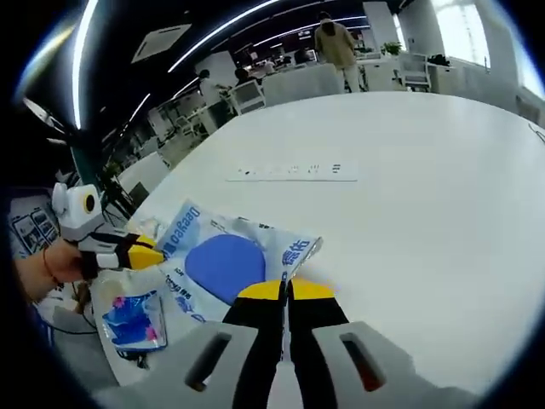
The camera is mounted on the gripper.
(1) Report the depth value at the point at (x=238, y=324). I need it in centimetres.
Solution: About 6.0 centimetres
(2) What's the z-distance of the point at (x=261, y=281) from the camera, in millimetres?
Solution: About 137 millimetres
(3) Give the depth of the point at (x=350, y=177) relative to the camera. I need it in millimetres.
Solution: About 278 millimetres
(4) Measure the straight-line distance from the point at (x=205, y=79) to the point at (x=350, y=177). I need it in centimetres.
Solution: About 375.2 centimetres
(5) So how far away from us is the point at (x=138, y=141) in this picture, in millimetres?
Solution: About 3740 millimetres
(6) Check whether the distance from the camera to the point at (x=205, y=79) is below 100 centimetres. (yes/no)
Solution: No
